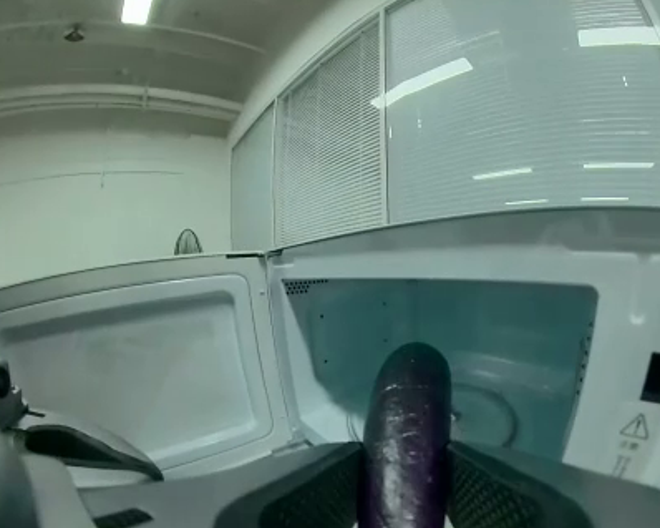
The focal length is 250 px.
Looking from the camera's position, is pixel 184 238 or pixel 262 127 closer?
pixel 262 127

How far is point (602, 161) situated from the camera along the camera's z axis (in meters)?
0.423

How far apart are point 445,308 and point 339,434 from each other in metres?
0.276

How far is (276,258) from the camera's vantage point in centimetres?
28.9

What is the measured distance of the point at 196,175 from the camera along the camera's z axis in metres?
2.707

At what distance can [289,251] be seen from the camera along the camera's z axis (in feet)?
0.876

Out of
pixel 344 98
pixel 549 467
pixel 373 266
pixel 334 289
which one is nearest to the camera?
pixel 549 467

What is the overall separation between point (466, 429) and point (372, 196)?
1044mm

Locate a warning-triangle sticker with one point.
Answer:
[634,427]

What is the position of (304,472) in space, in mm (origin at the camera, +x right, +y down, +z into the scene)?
(-12, 61, 61)

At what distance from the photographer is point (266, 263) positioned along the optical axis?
0.289 meters

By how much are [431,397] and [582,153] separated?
2.712 ft

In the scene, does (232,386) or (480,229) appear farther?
(232,386)

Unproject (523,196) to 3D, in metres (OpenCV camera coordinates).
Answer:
(0.556, -0.234, 0.615)

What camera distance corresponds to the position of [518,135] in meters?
0.616

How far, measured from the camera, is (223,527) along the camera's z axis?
36mm

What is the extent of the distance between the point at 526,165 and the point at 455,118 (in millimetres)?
321

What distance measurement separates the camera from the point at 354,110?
123.5 cm
